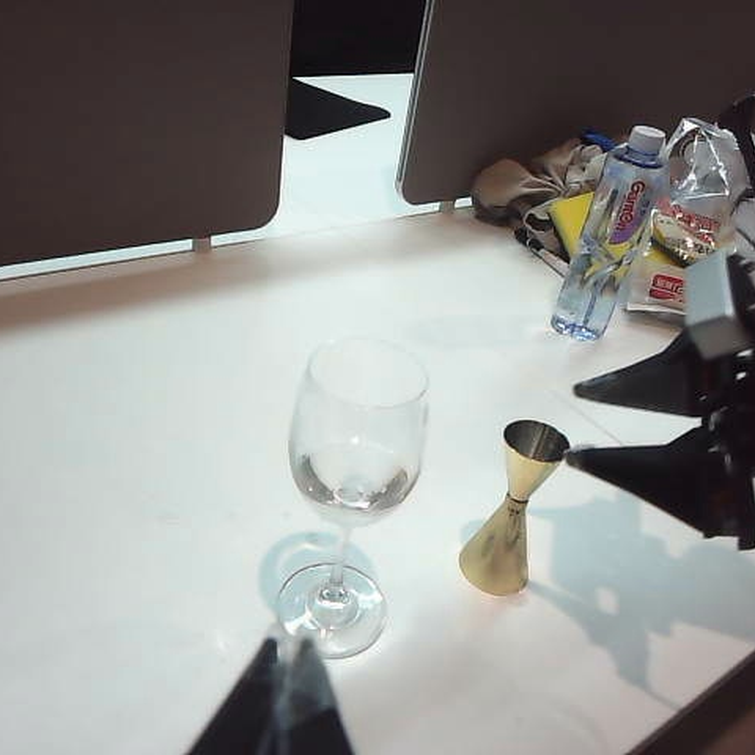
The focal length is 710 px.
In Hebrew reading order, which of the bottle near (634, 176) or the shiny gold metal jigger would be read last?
The shiny gold metal jigger
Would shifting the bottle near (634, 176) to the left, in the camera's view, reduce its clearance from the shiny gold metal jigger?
Yes
